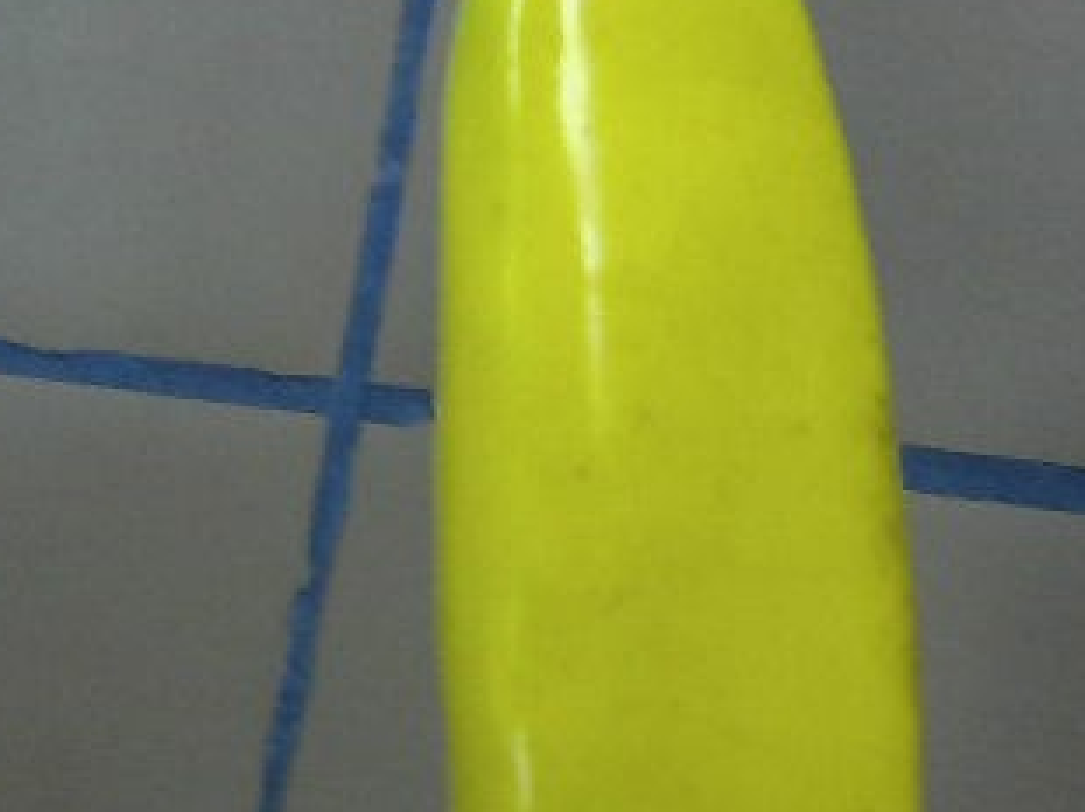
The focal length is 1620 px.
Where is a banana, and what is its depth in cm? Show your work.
Pixel: (677, 600)
Opposite edges: (439, 449), (890, 429)
Size in pixels = √((890 − 439)² + (449 − 429)²) = 451 px
True size ≈ 3.5 cm
Depth = focal length × true size ÷ size in pixels = 1620 × 3.5 ÷ 451 = 12.6 cm
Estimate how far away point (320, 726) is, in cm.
39.3
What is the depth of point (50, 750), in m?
0.418
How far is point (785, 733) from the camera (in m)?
0.114
